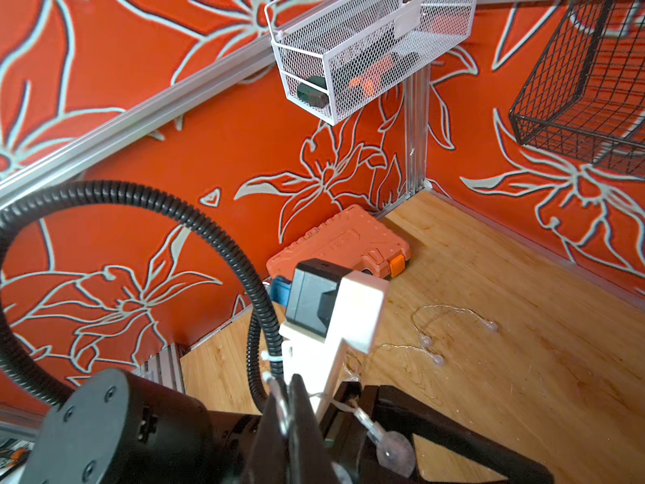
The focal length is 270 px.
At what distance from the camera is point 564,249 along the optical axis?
0.557 m

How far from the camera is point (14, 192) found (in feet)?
1.005

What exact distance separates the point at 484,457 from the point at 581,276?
1.689 feet

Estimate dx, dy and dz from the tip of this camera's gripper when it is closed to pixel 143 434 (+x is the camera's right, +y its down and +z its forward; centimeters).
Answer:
(-6.8, 3.1, 1.7)

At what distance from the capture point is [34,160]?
315mm

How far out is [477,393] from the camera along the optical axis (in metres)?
0.443

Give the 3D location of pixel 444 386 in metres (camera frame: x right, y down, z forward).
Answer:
(0.186, 0.209, 0.457)

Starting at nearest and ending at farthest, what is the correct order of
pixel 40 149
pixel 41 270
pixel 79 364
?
pixel 40 149
pixel 41 270
pixel 79 364

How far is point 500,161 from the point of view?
563mm

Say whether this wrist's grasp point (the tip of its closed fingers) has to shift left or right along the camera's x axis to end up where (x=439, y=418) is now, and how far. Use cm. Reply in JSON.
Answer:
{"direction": "right", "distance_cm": 7.6}

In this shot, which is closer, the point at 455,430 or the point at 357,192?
the point at 455,430

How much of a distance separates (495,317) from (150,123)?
61.9 centimetres

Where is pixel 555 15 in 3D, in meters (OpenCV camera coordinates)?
(0.302, -0.278, 0.390)

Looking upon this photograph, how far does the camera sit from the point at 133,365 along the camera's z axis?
0.581 metres

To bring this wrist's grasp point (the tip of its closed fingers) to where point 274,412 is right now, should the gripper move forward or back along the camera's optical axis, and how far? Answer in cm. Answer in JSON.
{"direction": "back", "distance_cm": 2.0}

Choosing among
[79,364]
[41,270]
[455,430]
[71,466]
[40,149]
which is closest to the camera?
[71,466]

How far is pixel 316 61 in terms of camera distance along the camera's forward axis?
0.339 metres

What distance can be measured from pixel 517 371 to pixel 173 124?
628mm

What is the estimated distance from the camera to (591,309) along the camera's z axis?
0.487m

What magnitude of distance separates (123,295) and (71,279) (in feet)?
0.292

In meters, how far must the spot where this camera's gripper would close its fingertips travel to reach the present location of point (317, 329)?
0.042

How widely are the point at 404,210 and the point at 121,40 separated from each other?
62.5cm

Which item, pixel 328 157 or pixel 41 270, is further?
pixel 328 157

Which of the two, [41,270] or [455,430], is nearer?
[455,430]

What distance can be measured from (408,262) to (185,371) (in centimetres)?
52.7

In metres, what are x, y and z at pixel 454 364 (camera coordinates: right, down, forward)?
(0.209, 0.183, 0.473)

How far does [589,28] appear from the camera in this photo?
362 millimetres
